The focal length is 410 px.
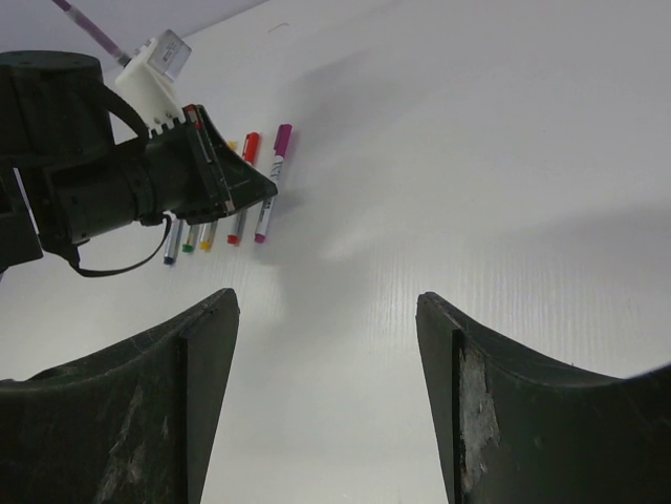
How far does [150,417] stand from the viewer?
7.9 cm

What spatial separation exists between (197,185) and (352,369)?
0.202 metres

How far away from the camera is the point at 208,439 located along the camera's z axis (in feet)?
0.374

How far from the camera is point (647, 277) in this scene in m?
0.269

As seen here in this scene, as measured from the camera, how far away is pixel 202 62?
0.622 meters

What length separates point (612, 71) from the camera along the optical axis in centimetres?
32.8

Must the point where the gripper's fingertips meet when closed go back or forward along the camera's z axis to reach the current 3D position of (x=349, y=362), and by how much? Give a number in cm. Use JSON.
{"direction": "forward", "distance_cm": 19.4}

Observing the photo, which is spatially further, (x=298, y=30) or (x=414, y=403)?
(x=298, y=30)

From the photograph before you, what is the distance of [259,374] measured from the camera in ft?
1.243

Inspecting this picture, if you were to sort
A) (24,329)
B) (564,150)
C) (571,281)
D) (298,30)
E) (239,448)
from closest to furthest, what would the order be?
1. (571,281)
2. (564,150)
3. (239,448)
4. (298,30)
5. (24,329)

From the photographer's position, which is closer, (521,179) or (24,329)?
(521,179)

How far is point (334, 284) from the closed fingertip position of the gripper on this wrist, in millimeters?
227

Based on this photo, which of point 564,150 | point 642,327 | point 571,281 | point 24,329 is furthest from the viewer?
point 24,329

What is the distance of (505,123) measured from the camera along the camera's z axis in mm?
355

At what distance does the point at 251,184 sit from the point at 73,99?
17.5 centimetres

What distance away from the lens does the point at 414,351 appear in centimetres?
32.2

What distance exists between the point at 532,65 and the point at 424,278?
214mm

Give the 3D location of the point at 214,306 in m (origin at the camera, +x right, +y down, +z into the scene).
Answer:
(-0.038, 0.017, 0.122)

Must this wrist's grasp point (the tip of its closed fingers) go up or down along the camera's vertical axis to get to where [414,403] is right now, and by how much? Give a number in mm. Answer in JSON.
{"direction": "down", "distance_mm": 99}

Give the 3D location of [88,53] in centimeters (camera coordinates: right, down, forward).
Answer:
(-45.9, -35.2, 73.4)

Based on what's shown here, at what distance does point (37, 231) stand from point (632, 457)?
1.114 ft

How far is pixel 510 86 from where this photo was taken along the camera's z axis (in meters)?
0.366

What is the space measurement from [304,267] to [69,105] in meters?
0.224

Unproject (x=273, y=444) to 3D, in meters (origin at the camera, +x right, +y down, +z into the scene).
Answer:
(-0.060, 0.166, 0.348)

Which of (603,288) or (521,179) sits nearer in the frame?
(603,288)

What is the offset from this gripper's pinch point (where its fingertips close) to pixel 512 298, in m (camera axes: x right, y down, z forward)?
(0.127, 0.020, 0.153)

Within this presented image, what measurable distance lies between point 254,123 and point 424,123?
0.742ft
